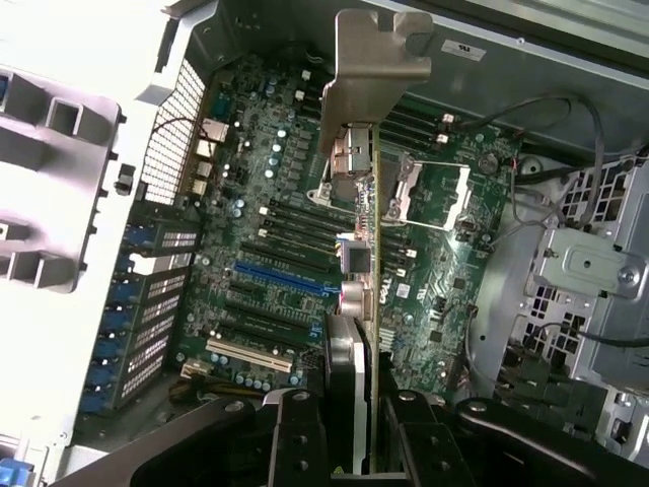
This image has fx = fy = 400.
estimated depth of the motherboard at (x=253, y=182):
396 millimeters.
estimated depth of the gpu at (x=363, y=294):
141 millimeters.
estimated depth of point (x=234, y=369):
399 millimeters.
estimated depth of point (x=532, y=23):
248 millimeters.
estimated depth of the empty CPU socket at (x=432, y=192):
400 millimeters.
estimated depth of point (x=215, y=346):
389 millimeters.
